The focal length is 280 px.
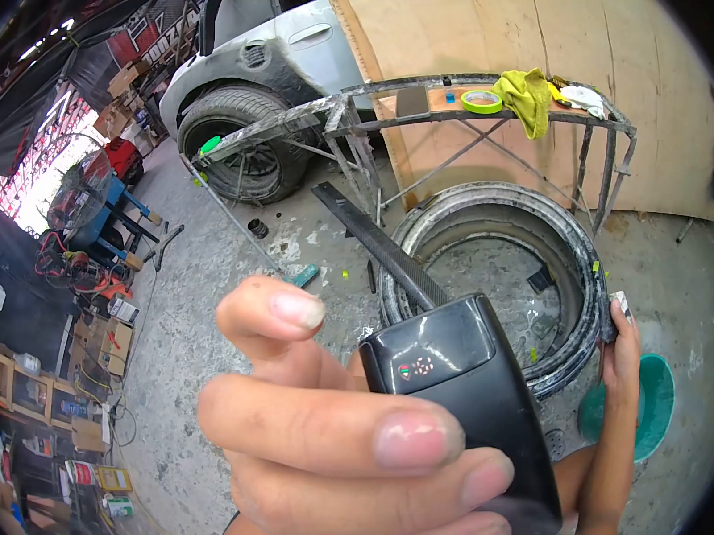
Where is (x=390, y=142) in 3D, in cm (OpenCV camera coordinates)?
(11.7, -42.6, 86.3)

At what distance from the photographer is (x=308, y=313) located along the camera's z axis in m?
0.063

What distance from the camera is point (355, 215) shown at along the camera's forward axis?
32.47 inches

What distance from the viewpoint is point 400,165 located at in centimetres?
92.1

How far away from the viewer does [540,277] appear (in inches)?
30.92

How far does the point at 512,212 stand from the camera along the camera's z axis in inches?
34.03

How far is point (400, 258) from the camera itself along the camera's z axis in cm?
72.5

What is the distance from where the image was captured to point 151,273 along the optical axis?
1.501 m

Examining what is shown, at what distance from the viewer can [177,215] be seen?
1.744 meters

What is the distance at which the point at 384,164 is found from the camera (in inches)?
50.01

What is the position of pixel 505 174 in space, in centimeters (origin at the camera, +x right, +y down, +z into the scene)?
(53.8, -33.9, 84.7)

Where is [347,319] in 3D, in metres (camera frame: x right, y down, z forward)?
(-0.034, 0.184, 0.972)
